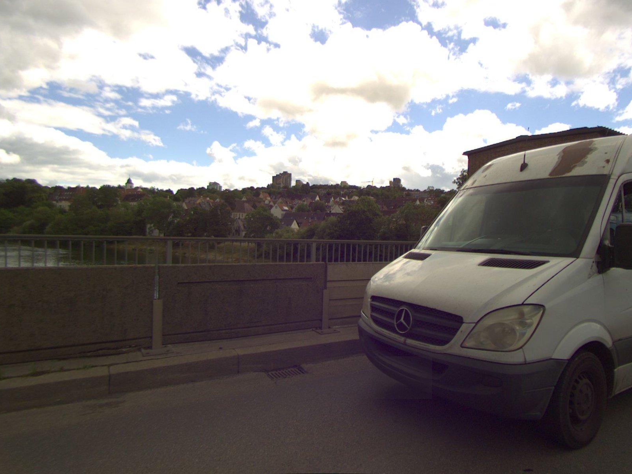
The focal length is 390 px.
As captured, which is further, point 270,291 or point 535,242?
point 270,291

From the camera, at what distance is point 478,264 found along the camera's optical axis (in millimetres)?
3699

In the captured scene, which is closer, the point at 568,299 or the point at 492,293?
the point at 568,299

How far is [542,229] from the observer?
5037 millimetres

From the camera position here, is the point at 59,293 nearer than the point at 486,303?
No

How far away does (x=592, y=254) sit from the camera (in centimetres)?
321

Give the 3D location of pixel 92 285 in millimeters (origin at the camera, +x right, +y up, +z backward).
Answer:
(-2250, -471, -3995)

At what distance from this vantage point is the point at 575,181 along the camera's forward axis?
3.90 metres

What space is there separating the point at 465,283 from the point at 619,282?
1196 mm

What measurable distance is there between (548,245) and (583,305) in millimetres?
681

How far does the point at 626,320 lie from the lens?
314 centimetres

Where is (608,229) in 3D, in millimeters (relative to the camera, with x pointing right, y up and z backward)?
(3048, 71, -3965)

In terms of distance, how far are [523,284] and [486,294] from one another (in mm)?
291

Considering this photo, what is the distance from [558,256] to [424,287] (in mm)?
1215

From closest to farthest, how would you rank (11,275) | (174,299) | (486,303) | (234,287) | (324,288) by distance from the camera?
(486,303) → (11,275) → (174,299) → (234,287) → (324,288)

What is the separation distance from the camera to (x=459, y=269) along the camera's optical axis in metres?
3.78

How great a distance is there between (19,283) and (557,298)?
184 inches

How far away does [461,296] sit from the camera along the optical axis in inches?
140

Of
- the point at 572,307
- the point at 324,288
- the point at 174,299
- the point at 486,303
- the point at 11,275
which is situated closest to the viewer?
the point at 572,307

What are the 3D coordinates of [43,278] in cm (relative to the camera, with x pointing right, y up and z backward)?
(-258, -38, -378)

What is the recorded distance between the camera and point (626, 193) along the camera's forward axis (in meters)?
3.45

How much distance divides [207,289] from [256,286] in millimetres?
589

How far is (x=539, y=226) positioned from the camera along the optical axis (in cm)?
505
